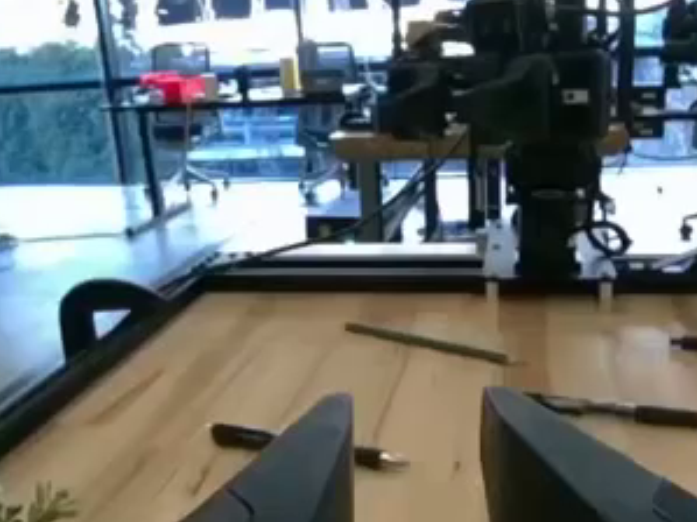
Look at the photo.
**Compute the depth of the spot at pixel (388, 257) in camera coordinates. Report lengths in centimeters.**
approx. 85 cm

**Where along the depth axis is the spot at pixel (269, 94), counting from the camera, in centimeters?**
approx. 403 cm

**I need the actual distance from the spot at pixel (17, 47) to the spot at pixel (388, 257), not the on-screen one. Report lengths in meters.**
approx. 4.21 m

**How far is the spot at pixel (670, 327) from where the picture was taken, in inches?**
approx. 25 in

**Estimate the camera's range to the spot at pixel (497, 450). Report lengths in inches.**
approx. 4 in

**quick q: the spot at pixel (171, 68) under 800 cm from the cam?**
yes

